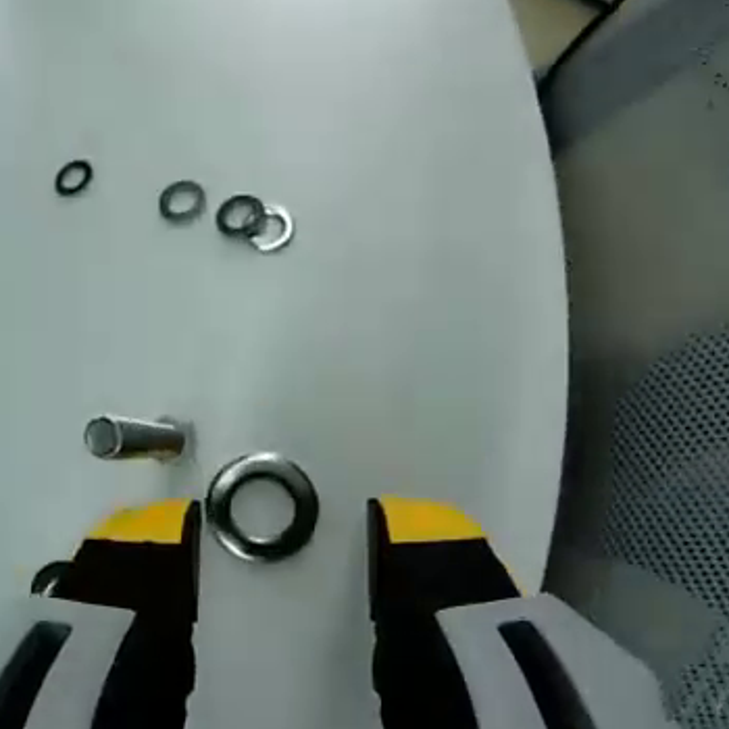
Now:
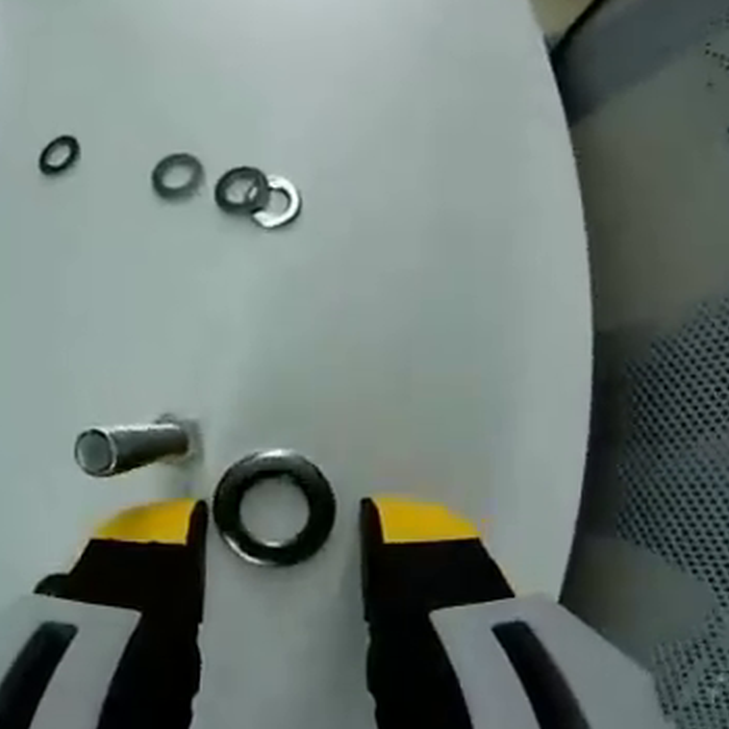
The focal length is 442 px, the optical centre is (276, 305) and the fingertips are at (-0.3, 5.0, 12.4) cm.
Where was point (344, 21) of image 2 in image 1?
[344, 55]
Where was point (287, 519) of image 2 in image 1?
[274, 519]
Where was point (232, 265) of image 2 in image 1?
[231, 286]
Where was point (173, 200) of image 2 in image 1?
[178, 224]
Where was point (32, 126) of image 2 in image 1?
[47, 146]
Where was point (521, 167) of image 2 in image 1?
[505, 196]
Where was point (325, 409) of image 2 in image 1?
[314, 418]
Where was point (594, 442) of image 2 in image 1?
[571, 460]
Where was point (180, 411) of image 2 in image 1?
[178, 414]
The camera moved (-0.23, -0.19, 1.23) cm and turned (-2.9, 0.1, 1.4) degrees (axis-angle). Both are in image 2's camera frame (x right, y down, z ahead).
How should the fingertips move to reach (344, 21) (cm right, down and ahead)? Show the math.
Same point in image 1: (344, 55)
Lens distortion: too large to triangulate
Depth by eye ≈ 17.7 cm
Right of the camera ≈ 3.2 cm
Down from the camera ≈ -13.5 cm
Offset = (right, down, depth) - fingertips = (3.2, -13.5, 17.7) - (-0.3, 5.0, 12.4) = (3.5, -18.5, 5.3) cm
Between the fingers? no
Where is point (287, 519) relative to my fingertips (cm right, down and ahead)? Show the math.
Same point in image 1: (274, 519)
Lens distortion: large, but it mostly cancels out here
Corrected for the turn = (274, 519) rotated by (2.9, -0.1, -1.4) degrees = (278, 492)
Disparity in y = 492 - 519 = -27 px
Pixels from centre = 492 - 305 = 187 px
Depth = (focal length * move down - pixels from centre * move ahead) / disparity = (442 * (-0.19) - 187 * 1.23) / (-27) = (-83.98 - 230.01) / (-27) = -313.99 / (-27) = 11.6 cm
Right of the camera ≈ 0.3 cm
Down from the camera ≈ 6.1 cm
Offset = (right, down, depth) - fingertips = (0.3, 6.1, 11.6) - (-0.3, 5.0, 12.4) = (0.6, 1.1, -0.8) cm
Between the fingers? maybe
